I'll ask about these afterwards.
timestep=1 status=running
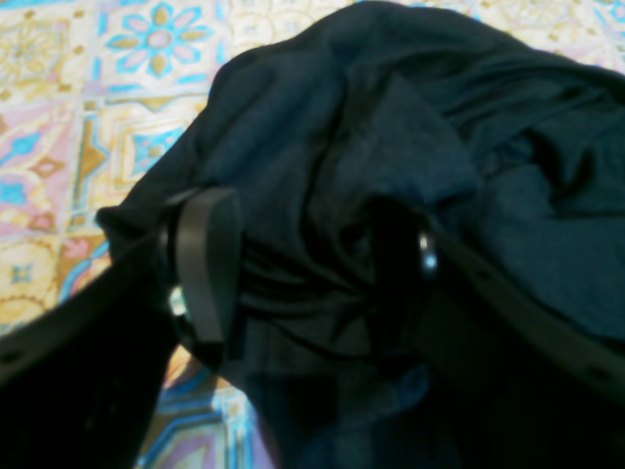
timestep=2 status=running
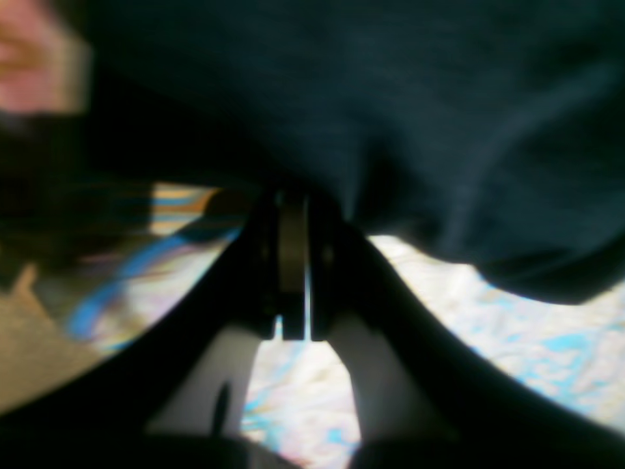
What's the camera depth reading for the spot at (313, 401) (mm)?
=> 175 mm
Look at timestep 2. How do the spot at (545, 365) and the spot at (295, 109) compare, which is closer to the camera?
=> The spot at (295, 109)
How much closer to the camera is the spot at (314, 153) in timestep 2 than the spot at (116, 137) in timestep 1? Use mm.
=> 89 mm
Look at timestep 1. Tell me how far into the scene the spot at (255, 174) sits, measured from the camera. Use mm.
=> 136 mm
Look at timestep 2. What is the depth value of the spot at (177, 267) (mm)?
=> 117 mm
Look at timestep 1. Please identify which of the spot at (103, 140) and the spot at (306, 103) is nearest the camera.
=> The spot at (306, 103)
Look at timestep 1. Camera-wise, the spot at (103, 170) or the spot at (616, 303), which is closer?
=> The spot at (616, 303)
